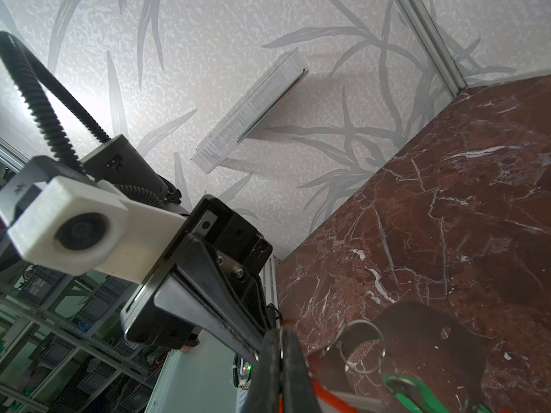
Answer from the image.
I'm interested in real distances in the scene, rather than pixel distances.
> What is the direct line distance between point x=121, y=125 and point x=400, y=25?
Around 811 mm
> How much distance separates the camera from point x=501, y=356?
Around 234 mm
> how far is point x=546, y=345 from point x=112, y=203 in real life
Around 372 mm
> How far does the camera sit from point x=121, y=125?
Around 666 mm
